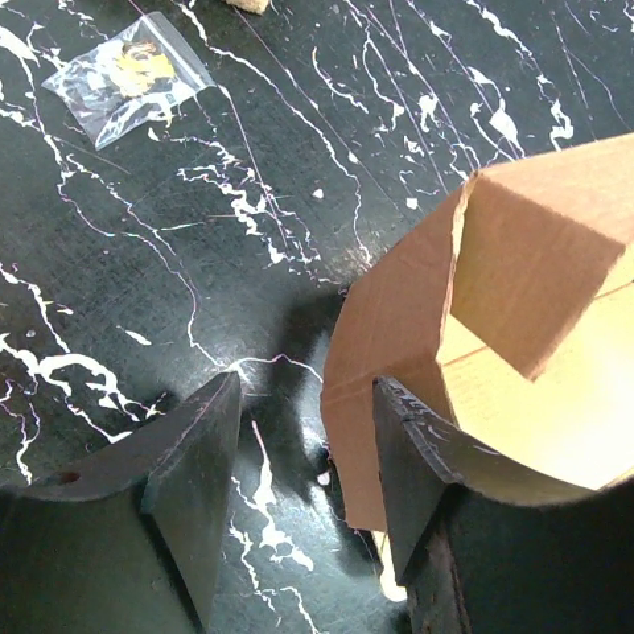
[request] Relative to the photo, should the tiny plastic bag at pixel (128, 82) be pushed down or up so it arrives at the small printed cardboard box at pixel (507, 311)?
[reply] Down.
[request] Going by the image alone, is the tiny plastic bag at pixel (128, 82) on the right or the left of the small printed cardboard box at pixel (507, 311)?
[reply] Left.
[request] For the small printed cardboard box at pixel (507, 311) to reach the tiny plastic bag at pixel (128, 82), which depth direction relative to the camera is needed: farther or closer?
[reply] Farther.
